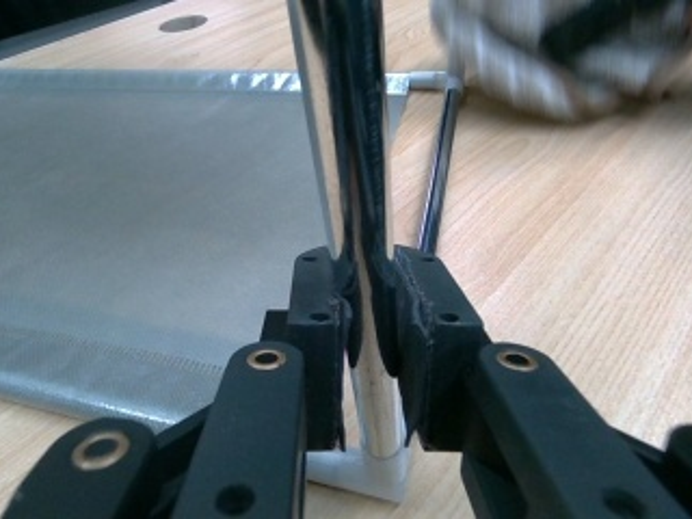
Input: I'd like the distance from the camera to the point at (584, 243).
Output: Roughly 8.1 in from the viewpoint.
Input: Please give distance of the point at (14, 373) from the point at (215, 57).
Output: I'd say 12.3 in.
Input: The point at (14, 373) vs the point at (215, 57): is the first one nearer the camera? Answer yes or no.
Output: yes
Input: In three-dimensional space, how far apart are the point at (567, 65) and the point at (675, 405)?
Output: I'd say 7.6 in.
